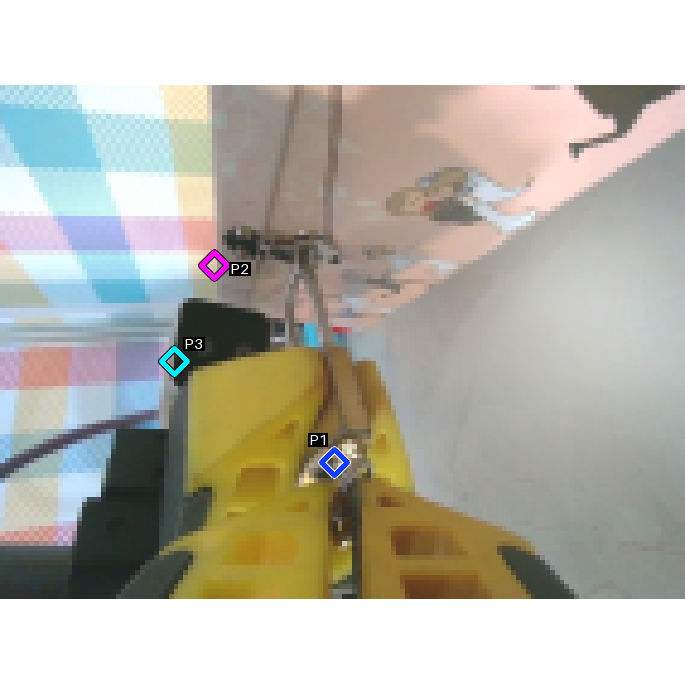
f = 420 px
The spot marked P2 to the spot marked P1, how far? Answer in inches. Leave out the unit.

29.1

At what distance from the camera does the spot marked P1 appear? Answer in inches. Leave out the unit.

3.7

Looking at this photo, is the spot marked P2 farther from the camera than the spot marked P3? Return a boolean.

true

